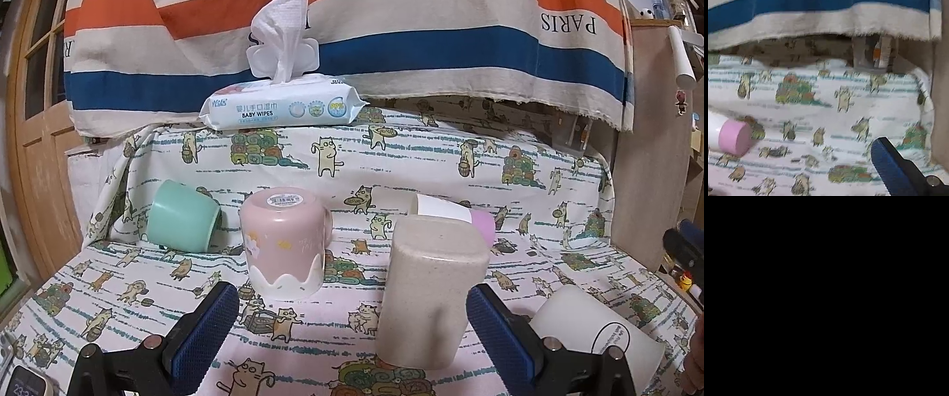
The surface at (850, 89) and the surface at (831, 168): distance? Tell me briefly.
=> It comes to 6.1 inches.
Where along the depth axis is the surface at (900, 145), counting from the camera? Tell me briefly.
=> 16.9 inches.
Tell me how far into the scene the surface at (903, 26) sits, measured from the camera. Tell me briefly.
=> Estimated at 12.6 inches.
